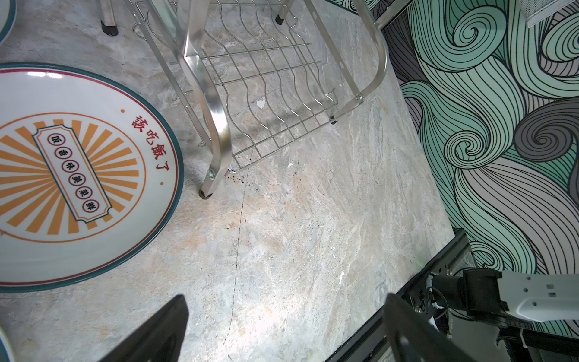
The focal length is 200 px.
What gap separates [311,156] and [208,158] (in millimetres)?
188

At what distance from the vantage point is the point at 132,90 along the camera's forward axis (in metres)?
0.256

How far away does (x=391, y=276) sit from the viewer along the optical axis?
423mm

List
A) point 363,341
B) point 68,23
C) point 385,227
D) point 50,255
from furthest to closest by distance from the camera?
point 385,227, point 363,341, point 68,23, point 50,255

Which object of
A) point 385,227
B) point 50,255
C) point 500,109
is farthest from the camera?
point 500,109

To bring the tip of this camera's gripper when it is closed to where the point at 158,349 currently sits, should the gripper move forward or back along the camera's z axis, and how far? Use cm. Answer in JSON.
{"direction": "back", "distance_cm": 2.2}

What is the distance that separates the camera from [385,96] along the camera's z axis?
60.6 centimetres

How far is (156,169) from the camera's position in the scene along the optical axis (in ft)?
0.787

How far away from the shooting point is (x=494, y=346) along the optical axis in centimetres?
57.4

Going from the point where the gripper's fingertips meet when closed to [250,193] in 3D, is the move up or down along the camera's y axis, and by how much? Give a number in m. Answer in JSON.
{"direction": "up", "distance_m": 0.041}

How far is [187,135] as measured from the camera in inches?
10.91

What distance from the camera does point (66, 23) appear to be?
0.776ft

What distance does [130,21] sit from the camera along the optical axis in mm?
274

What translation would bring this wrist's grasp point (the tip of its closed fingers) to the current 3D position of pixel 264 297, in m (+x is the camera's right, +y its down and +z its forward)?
(-0.029, 0.091, 0.183)

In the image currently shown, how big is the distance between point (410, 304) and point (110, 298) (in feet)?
1.634

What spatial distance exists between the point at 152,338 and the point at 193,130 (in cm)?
26.0

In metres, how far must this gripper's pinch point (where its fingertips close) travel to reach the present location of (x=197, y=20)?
0.153

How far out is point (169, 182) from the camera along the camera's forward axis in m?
0.237

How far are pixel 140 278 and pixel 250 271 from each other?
12.3 cm

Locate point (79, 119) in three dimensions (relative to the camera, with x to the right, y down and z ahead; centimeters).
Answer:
(-22.2, -6.8, 21.8)

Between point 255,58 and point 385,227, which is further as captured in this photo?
point 385,227

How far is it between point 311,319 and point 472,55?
78.5 centimetres

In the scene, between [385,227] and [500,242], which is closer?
[385,227]

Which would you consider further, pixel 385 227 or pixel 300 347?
pixel 385 227

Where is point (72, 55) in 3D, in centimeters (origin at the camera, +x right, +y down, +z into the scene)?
(-24.4, -14.1, 23.3)

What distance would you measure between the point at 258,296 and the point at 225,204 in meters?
0.125

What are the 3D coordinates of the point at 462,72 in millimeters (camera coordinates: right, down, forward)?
(527, -318, 607)
